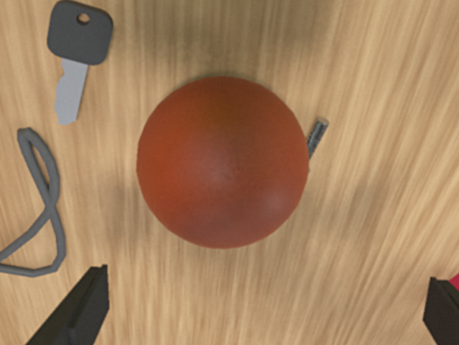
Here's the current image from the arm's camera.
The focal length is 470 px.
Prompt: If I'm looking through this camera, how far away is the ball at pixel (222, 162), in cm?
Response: About 12.8 cm

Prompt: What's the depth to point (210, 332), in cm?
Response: About 27.7 cm

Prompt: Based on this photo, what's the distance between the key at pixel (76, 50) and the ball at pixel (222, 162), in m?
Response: About 0.064 m

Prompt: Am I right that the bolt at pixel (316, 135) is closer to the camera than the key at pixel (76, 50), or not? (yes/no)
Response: No

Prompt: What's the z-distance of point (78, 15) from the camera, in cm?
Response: About 14.8 cm

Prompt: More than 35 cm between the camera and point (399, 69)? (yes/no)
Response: No

